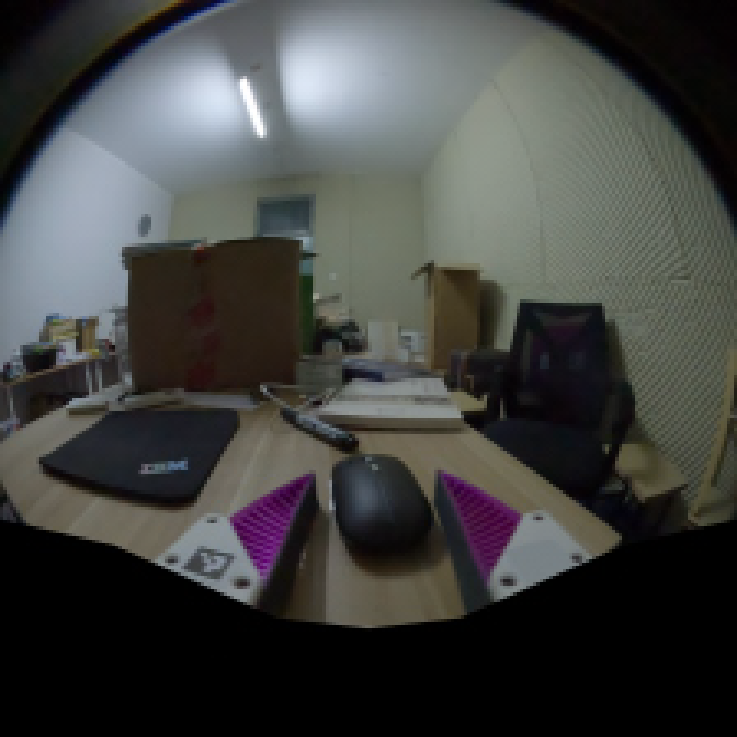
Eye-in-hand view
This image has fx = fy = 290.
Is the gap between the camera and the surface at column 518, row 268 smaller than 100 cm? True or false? false
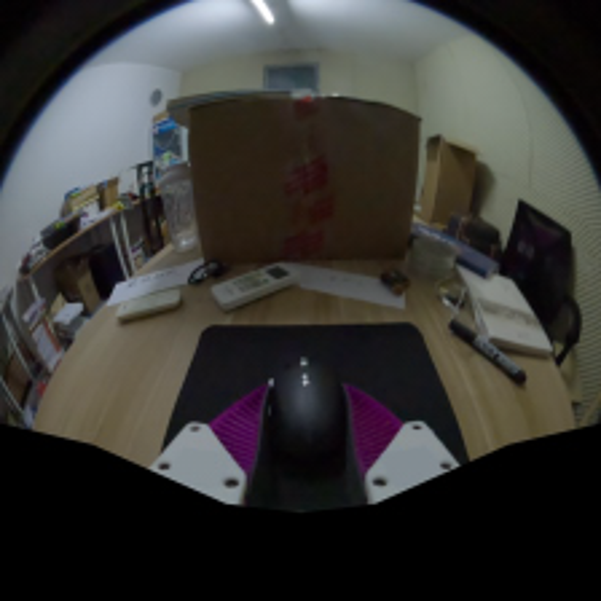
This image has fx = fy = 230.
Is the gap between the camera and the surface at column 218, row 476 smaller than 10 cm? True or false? true
